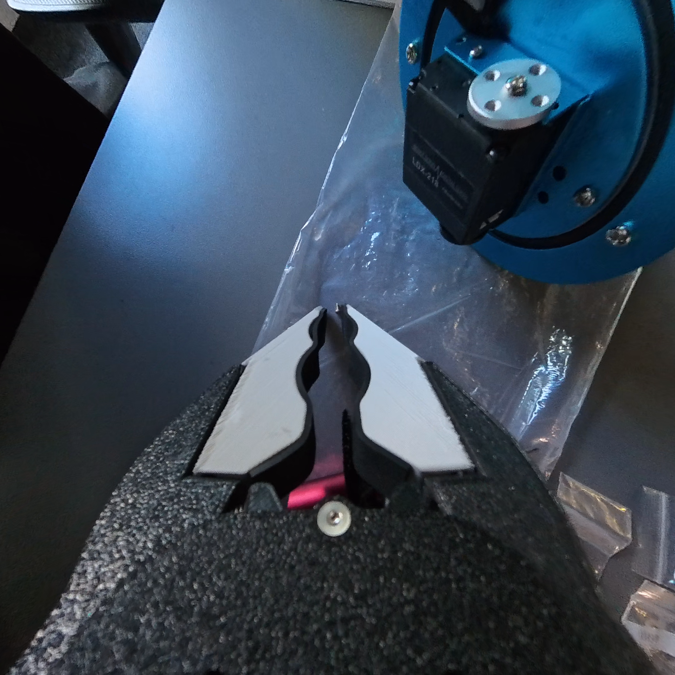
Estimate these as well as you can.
- which farther pixel (559, 487) vs pixel (149, 473): Pixel (559, 487)
- pixel (132, 126) → pixel (636, 380) length: 312 mm
- depth of pixel (636, 380): 145 mm
- camera range to pixel (179, 409): 157 mm
- distant one of pixel (598, 467), pixel (132, 126): Pixel (132, 126)
- range to pixel (166, 334): 160 mm
